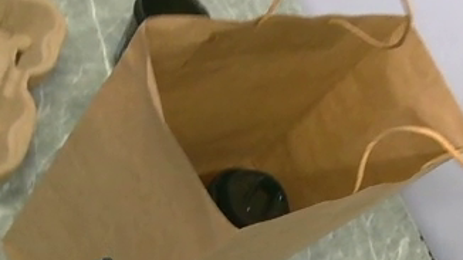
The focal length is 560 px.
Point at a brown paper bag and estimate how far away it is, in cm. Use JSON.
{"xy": [334, 104], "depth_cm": 53.0}
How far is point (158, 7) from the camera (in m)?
0.604
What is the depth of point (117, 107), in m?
0.303
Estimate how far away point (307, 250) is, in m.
0.722
